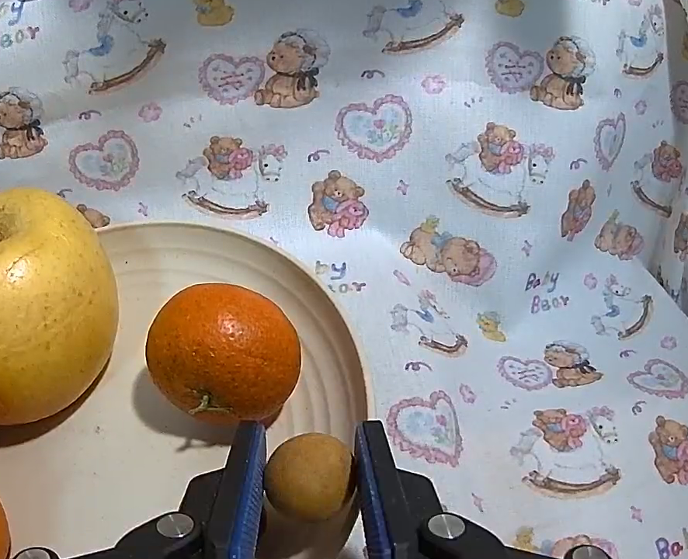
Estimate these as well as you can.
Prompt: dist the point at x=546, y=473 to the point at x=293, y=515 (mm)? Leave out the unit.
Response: 105

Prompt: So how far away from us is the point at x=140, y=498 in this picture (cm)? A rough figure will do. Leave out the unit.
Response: 14

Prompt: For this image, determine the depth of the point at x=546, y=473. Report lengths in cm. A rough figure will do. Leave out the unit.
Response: 16

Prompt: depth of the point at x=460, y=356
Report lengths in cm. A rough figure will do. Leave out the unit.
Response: 21

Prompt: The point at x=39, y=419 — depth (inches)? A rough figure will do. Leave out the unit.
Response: 6

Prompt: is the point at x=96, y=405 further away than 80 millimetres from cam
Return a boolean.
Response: True

